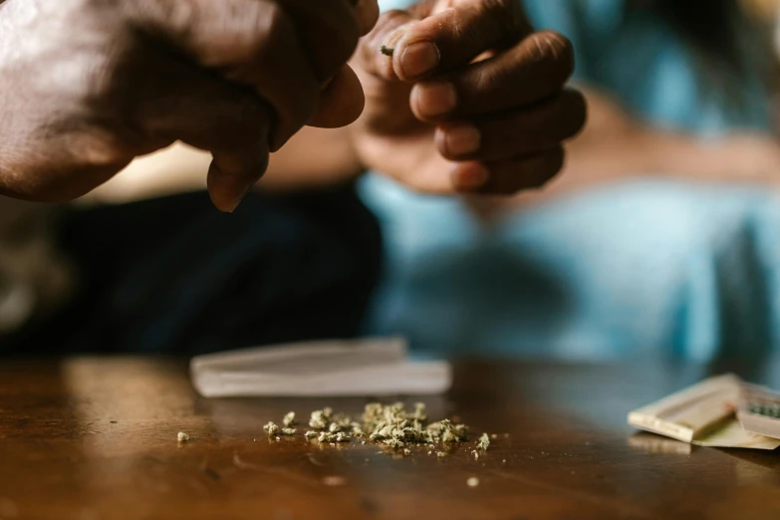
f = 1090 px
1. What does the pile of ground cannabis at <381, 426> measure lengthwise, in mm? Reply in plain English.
At full length, the pile of ground cannabis at <381, 426> measures close to 80mm.
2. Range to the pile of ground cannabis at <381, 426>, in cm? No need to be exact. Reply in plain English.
The depth of the pile of ground cannabis at <381, 426> is 40cm.
